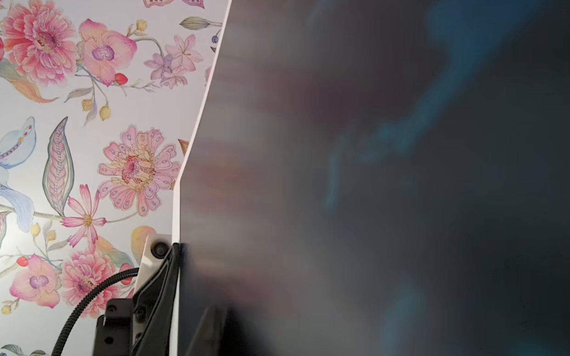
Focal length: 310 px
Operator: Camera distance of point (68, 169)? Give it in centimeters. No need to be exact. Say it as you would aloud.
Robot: Fifty-one centimetres
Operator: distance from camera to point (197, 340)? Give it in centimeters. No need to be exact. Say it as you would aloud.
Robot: Eight centimetres
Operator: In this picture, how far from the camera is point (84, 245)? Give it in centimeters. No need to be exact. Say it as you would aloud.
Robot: Fifty-four centimetres
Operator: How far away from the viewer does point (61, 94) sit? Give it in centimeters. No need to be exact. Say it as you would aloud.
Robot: Forty-eight centimetres
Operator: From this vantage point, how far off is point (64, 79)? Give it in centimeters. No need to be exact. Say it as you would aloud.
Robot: Forty-eight centimetres
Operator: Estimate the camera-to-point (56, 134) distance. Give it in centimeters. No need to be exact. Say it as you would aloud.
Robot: Forty-nine centimetres
